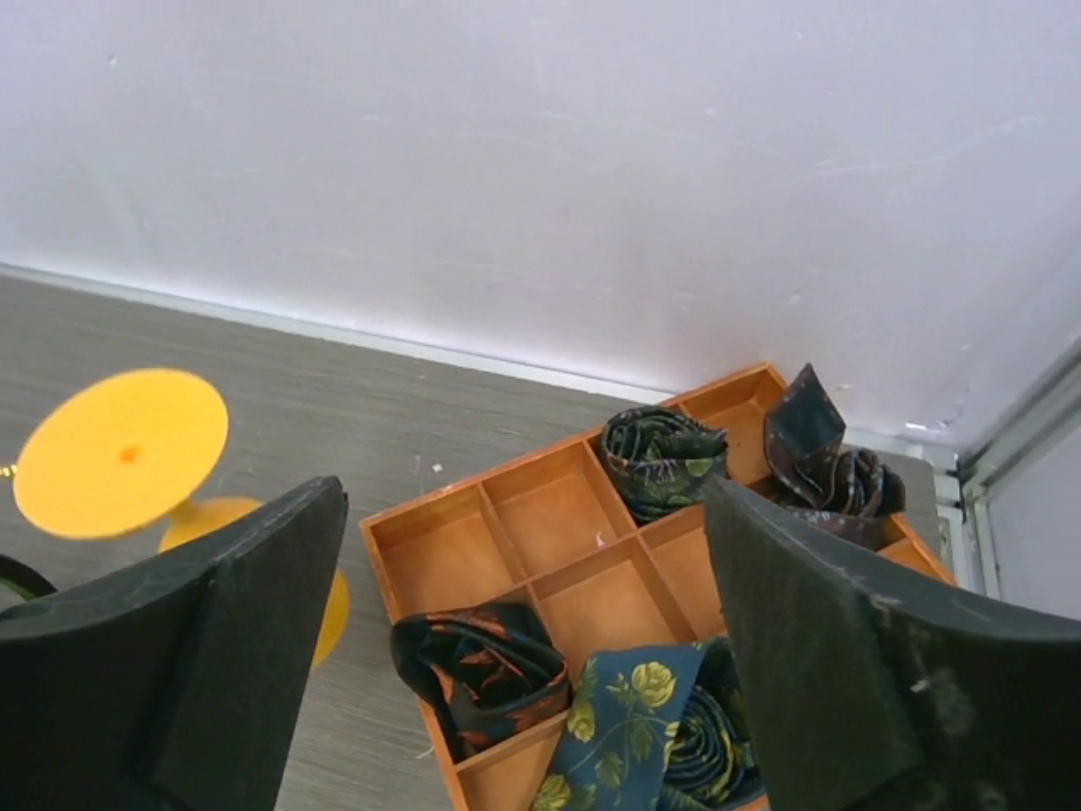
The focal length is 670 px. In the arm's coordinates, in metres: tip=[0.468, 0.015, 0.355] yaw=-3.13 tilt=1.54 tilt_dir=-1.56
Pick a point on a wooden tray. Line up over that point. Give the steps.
Wooden tray: at (537, 531)
Going straight down, the gripper lands at: (523, 768)
Offset right in the image ≈ 0.010 m
Offset up in the image ≈ 0.162 m
Image right, in the arm's axes = (cos(yaw), sin(yaw)) = (cos(-3.13), sin(-3.13)) = (-1.000, -0.012)
Image up, in the arm's axes = (-sin(yaw), cos(yaw)) = (0.012, -1.000)
Move = offset right × image right + offset up × image up = 0.010 × (-1.000, -0.012) + 0.162 × (0.012, -1.000) = (-0.008, -0.162) m
Target = tip + move = (0.468, 0.015) + (-0.008, -0.162) = (0.460, -0.147) m
Distance to move = √((-0.008)² + (-0.162)²) = 0.162 m
Already lined up (within 0.02 m)? 0.162 ≥ 0.02, so no
